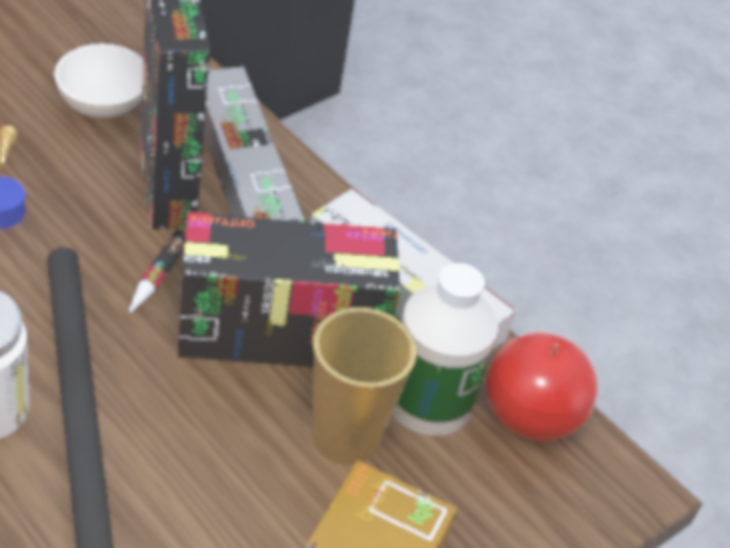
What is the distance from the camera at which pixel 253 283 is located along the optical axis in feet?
3.352

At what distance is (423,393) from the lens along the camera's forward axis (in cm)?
103.4

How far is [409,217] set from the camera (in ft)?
7.750

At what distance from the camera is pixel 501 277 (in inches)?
90.45

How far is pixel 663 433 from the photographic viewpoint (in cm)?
212.8

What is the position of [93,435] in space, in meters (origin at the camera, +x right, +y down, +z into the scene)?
(-0.189, 0.113, 0.993)

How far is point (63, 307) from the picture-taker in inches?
42.00

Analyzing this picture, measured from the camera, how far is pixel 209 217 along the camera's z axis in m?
1.055

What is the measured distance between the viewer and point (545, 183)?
8.076 ft

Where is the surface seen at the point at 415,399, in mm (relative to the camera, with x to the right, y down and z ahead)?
(35, 89, 1042)

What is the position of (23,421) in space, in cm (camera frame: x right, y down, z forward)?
(-24.4, 10.6, 101.2)

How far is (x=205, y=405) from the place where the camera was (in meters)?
1.054
